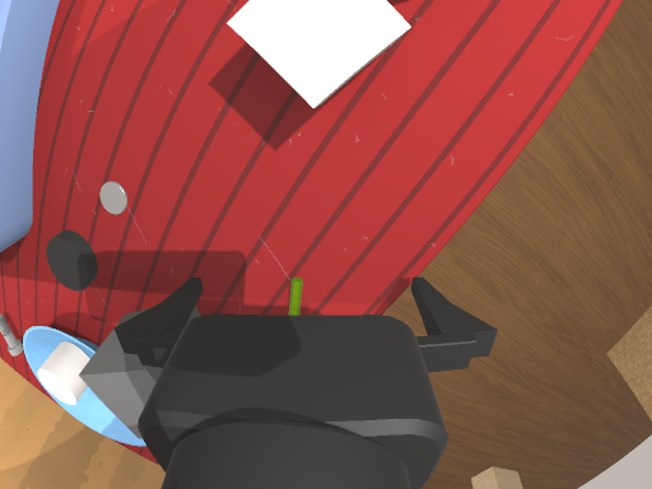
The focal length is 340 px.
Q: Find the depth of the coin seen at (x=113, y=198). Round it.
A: ~16 centimetres
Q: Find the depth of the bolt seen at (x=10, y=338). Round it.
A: ~23 centimetres
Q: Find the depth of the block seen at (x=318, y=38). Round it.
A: ~9 centimetres
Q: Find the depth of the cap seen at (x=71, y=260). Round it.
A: ~17 centimetres
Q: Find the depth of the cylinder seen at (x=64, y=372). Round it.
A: ~20 centimetres
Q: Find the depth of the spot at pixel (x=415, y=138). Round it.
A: ~15 centimetres
